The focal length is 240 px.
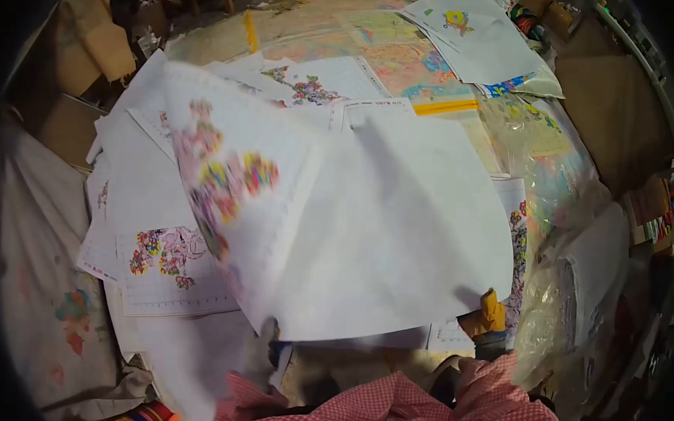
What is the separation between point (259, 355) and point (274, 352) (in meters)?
0.036

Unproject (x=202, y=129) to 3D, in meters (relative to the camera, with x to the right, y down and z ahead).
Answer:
(-0.217, -0.132, 0.319)

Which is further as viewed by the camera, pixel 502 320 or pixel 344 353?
pixel 344 353

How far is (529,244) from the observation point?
567 millimetres

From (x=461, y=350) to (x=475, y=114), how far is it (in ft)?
2.512

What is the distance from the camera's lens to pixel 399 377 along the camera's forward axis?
316 mm

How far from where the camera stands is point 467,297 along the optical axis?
33.1cm

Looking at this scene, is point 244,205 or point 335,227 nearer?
point 244,205

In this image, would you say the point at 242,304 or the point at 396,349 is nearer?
the point at 242,304

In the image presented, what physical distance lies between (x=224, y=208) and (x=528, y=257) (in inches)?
32.30

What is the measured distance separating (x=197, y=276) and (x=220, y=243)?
0.227 meters

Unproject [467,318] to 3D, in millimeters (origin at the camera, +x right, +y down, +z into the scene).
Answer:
(226, 187, 333)

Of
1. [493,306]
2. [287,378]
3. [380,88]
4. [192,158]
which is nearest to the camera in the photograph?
[493,306]

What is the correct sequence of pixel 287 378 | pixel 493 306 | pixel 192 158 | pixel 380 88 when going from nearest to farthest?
pixel 493 306 < pixel 192 158 < pixel 287 378 < pixel 380 88

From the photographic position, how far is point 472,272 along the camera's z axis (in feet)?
1.126

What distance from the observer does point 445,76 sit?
0.742 metres

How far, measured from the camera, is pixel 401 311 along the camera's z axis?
371 millimetres

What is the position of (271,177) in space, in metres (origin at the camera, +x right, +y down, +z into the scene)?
(-0.103, -0.052, 0.358)

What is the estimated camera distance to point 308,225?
0.502 m

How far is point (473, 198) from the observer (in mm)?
414

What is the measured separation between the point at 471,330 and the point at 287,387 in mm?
445

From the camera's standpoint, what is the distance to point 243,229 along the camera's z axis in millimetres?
325

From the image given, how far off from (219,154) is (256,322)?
10.60 inches
